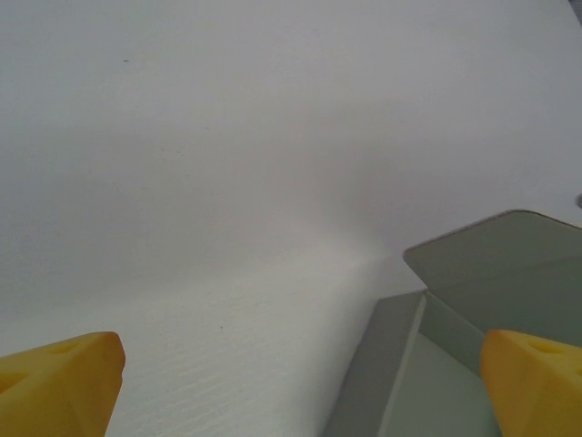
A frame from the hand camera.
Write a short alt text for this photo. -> A gripper's two fingers reach over a white surface with an open grey box at the lower right.
In this image, is the spot at x=303, y=264 over 0.2 m away from the camera? -> Yes
depth of the spot at x=180, y=389
Round it. Tell me briefly. -> Depth: 0.19 m.
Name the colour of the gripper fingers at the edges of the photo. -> Yellow-orange
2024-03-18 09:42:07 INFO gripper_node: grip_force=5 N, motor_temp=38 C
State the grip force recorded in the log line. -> The recorded grip force is 5 N.
Which is more close to camera, the paper box located at x=473, y=299 or the spot at x=197, y=30? Tell me briefly. -> The paper box located at x=473, y=299 is in front.
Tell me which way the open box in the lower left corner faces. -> The open box is at the lower right, not the lower left.
The spot at x=459, y=343 and the spot at x=183, y=393: which one is nearer to the camera? Tell me briefly. -> The spot at x=183, y=393, by the look of it.
